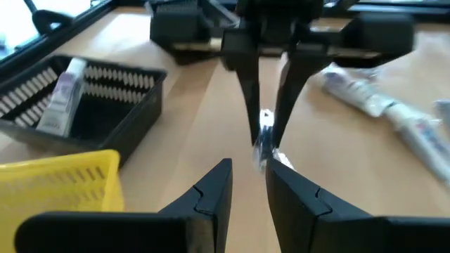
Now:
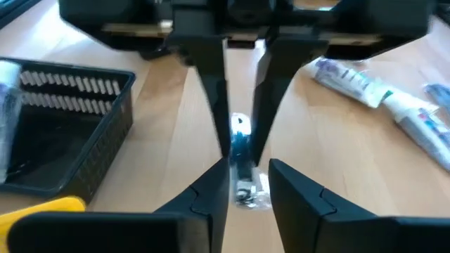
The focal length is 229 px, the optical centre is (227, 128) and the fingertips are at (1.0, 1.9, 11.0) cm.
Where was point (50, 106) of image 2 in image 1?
[101, 95]
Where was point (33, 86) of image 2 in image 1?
[92, 79]
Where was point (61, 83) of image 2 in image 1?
[112, 77]
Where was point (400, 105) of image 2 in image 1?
[399, 114]
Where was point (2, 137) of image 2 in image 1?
[68, 111]
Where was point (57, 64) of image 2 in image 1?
[112, 61]
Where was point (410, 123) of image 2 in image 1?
[407, 132]
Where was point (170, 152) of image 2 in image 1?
[189, 137]
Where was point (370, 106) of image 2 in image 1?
[372, 115]
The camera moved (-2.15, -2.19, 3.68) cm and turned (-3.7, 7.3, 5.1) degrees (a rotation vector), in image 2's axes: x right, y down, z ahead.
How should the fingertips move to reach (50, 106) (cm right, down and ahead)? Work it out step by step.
In image 1: (101, 95)
Lens distortion: small
With the camera's turn undone = (101, 95) rotated by (3.7, -7.3, -5.1) degrees = (55, 90)
Disparity in y = 90 - 106 = -16 px
Pixels from centre = 90 - 128 = -38 px
Depth = (focal length · move down - pixels from centre · move ahead) / disparity = (229 · (-2.19) - (-38) · 3.68) / (-16) = (-501.51 - (-139.84)) / (-16) = -361.67 / (-16) = 22.6 cm
Right of the camera ≈ -17.7 cm
Down from the camera ≈ -2.2 cm
Offset = (right, down, depth) - fingertips = (-17.7, -2.2, 22.6) - (1.0, 1.9, 11.0) = (-18.7, -4.1, 11.6) cm
Between the fingers? no
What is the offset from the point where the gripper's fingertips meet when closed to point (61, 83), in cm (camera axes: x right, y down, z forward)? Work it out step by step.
In image 1: (112, 77)
Lens distortion: small
With the camera's turn undone = (112, 77) rotated by (3.7, -7.3, -5.1) degrees = (65, 69)
Disparity in y = 69 - 83 = -14 px
Pixels from centre = 69 - 128 = -59 px
Depth = (focal length · move down - pixels from centre · move ahead) / disparity = (229 · (-2.19) - (-59) · 3.68) / (-14) = (-501.51 - (-217.12)) / (-14) = -284.39 / (-14) = 20.3 cm
Right of the camera ≈ -14.9 cm
Down from the camera ≈ -4.0 cm
Offset = (right, down, depth) - fingertips = (-14.9, -4.0, 20.3) - (1.0, 1.9, 11.0) = (-15.9, -5.9, 9.3) cm
Between the fingers? no
